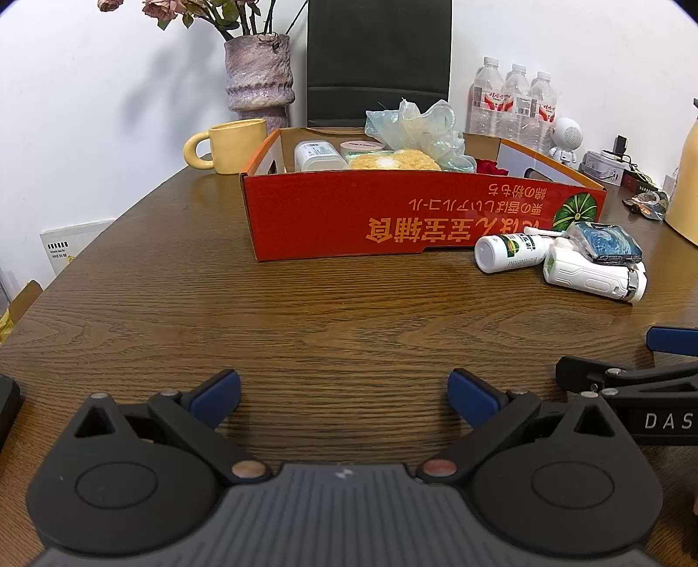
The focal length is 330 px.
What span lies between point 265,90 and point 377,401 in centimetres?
56.1

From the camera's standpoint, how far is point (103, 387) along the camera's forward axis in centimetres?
14.7

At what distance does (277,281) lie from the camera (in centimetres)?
23.0

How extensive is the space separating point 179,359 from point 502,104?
0.719 meters

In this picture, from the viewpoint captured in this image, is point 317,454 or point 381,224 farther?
point 381,224

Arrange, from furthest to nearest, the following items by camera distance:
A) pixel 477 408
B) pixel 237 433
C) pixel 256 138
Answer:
pixel 256 138 > pixel 237 433 > pixel 477 408

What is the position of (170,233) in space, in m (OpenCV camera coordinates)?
(-0.184, -0.063, 0.301)

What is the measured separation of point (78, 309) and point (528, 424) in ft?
0.991

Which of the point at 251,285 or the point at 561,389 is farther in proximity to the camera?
the point at 251,285

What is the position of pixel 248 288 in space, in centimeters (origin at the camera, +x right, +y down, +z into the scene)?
(-7.0, -0.3, 22.3)

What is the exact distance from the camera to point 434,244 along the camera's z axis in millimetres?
256

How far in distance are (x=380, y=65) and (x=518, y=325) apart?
0.505 meters

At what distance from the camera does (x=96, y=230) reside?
76.1 centimetres

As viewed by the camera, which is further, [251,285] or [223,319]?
[251,285]

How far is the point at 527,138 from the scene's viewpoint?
1.981ft

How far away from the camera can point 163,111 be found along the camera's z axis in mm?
594

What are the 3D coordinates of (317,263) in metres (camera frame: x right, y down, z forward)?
(-0.023, -0.023, 0.250)

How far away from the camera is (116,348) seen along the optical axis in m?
0.172

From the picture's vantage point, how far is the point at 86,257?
0.271 meters

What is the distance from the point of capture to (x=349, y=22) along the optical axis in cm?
41.9

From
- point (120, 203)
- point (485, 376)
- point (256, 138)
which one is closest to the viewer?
point (485, 376)

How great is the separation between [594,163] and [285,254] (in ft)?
2.702

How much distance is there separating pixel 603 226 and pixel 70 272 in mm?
518
